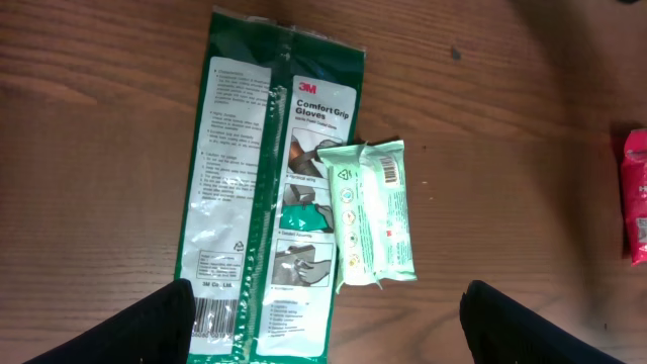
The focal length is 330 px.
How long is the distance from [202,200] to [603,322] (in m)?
0.488

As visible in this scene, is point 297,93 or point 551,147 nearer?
point 297,93

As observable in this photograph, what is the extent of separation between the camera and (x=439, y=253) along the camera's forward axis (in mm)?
336

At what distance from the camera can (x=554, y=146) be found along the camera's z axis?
377 mm

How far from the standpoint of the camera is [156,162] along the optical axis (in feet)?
0.861

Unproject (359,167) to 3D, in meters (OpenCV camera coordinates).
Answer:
(0.029, -0.013, 0.283)

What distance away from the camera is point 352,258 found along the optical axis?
28.2 cm

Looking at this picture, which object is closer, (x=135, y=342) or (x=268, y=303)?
(x=135, y=342)

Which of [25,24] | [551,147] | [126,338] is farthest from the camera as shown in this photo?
[551,147]

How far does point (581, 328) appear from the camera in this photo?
39.2 centimetres

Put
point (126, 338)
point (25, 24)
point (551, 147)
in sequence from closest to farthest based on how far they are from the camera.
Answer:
1. point (126, 338)
2. point (25, 24)
3. point (551, 147)

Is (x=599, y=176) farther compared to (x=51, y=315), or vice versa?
(x=599, y=176)

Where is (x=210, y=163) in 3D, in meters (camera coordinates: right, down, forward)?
(-0.093, -0.015, 0.265)

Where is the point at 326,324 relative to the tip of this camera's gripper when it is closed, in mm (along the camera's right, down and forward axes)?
(1, 92, 195)

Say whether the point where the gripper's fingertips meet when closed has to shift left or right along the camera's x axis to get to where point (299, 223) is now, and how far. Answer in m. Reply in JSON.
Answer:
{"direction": "left", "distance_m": 0.021}

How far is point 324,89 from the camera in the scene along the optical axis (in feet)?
0.951

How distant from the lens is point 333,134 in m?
0.291

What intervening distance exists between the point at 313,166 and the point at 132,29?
180 mm

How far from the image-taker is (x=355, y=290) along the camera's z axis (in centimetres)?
31.0

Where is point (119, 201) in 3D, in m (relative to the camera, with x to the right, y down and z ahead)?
(-0.162, 0.015, 0.255)

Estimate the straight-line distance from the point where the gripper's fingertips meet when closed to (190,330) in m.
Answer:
0.044

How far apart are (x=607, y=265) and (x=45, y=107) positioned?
0.601m

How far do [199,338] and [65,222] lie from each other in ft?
0.443

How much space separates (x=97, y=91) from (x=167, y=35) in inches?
2.73

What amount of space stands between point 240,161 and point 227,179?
0.018m

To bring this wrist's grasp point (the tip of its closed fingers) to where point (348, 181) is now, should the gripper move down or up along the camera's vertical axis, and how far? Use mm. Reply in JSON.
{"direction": "up", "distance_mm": 34}

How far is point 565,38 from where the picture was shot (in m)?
0.382
